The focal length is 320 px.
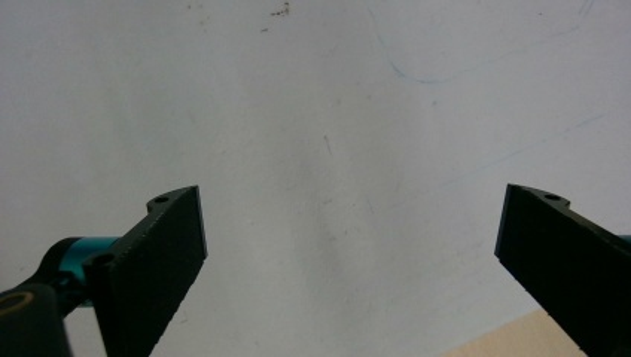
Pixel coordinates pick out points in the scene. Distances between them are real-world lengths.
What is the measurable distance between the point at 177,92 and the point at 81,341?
0.596 feet

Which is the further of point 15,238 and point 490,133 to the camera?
point 490,133

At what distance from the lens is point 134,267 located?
0.064 metres

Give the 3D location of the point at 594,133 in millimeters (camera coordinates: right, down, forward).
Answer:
(228, -37, 262)

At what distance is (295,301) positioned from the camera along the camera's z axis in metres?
0.236

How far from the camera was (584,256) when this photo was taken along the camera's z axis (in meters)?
0.070

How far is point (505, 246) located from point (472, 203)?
16.6cm

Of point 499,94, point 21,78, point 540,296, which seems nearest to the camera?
point 540,296

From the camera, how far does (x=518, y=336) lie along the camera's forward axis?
0.260 metres

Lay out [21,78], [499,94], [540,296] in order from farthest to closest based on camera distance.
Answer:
[499,94] > [21,78] > [540,296]

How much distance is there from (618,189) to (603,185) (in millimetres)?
14

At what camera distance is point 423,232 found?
0.246 metres

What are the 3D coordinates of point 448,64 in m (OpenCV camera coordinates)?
(0.101, -0.086, 0.244)

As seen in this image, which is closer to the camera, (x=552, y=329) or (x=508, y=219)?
(x=508, y=219)

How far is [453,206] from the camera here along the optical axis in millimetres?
248

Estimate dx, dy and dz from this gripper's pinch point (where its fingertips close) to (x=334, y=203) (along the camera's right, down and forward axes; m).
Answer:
(0.005, 0.012, 0.124)

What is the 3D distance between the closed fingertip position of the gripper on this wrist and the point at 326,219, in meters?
0.126

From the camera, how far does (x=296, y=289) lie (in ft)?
0.772

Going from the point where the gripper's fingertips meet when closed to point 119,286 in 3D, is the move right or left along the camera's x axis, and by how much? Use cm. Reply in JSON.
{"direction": "left", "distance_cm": 4.5}

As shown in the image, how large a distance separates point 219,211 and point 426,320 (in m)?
0.177

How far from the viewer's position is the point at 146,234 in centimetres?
6.9

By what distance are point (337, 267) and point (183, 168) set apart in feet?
0.425

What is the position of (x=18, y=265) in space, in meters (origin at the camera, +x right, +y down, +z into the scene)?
(-0.193, 0.057, 0.209)

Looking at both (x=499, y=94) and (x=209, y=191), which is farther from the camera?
(x=499, y=94)

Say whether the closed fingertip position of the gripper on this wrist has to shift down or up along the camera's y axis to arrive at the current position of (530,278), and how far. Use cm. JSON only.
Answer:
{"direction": "down", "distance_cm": 2.1}

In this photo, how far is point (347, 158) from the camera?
236mm

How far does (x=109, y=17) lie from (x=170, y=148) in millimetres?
93
